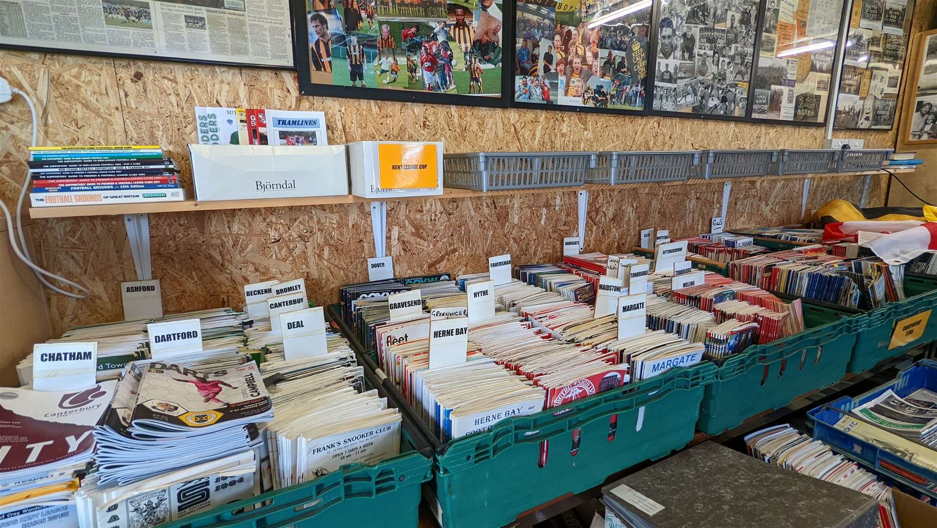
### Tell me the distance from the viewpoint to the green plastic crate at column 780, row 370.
1.33 meters

